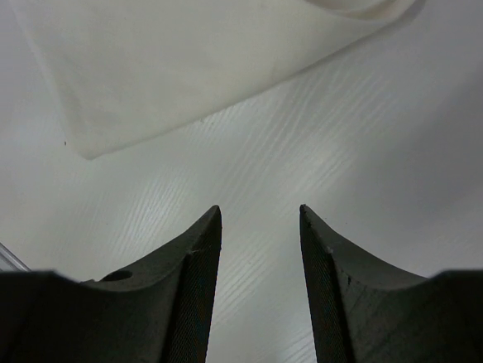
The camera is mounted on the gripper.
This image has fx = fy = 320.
Prompt: Are you pointing at the white napkin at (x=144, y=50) closely enough that the miss is under 4 centimetres?
Response: No

Prompt: Tell me the along-axis distance from the gripper's tips to the white napkin. In centimeters, please.
Response: 12.3 centimetres

